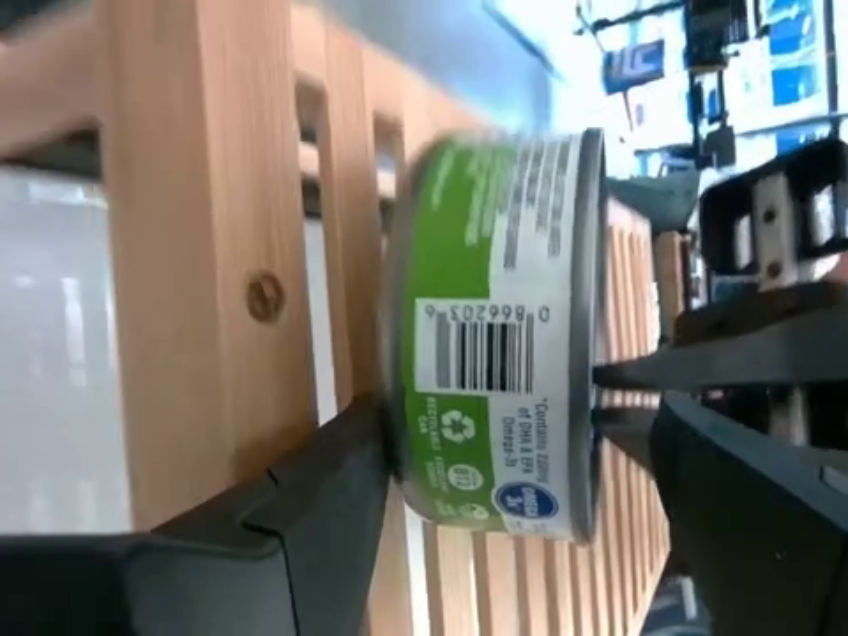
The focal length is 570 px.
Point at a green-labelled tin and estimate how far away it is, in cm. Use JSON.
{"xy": [497, 336], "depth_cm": 9.5}
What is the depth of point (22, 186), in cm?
20.1
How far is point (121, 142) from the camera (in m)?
0.09
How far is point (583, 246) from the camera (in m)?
0.09
